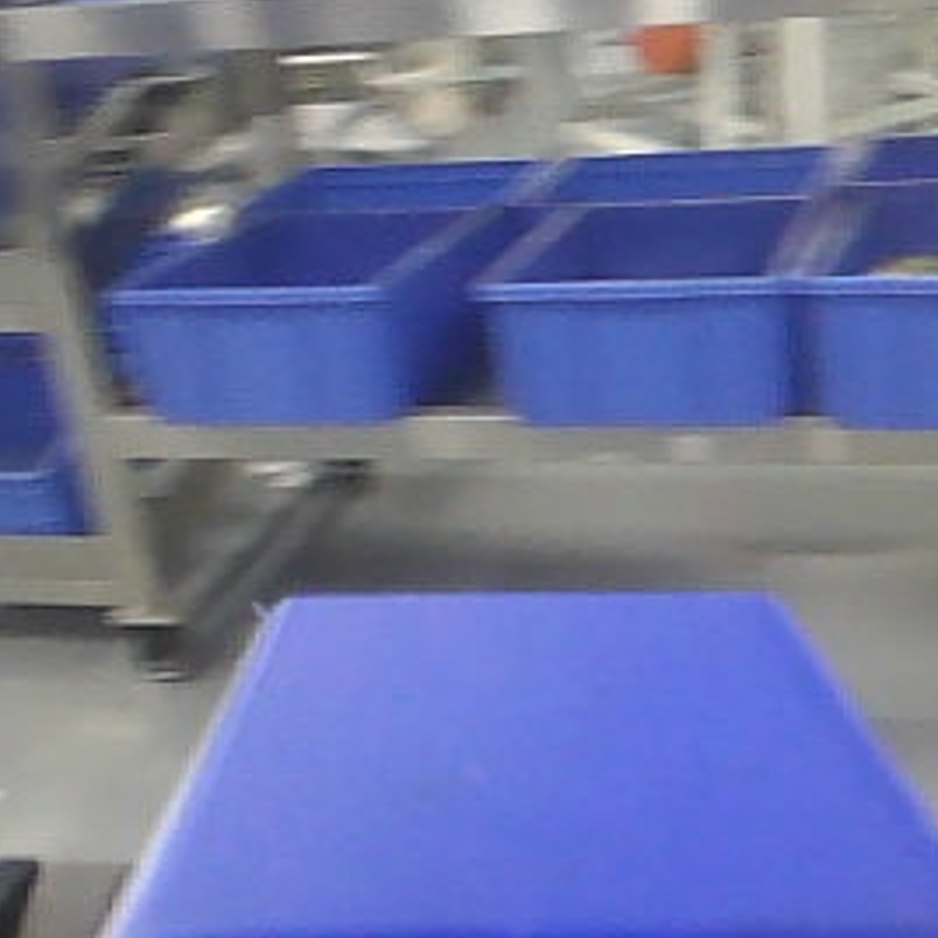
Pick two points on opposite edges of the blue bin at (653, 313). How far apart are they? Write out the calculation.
Actual span: about 33.3 cm
Edge pixels: (488, 313), (789, 313)
Apparent span = 789 - 488 = 301 px
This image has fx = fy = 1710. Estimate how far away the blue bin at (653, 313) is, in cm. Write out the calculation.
Depth = focal length * actual span / apparent span = 1710 * 33.3 / 301 = 189.2 cm
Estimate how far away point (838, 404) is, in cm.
187.4
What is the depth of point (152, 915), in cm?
8.2
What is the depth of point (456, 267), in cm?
216.2
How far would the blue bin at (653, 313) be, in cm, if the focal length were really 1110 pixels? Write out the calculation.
Depth = focal length * actual span / apparent span = 1110 * 33.3 / 301 = 122.8 cm
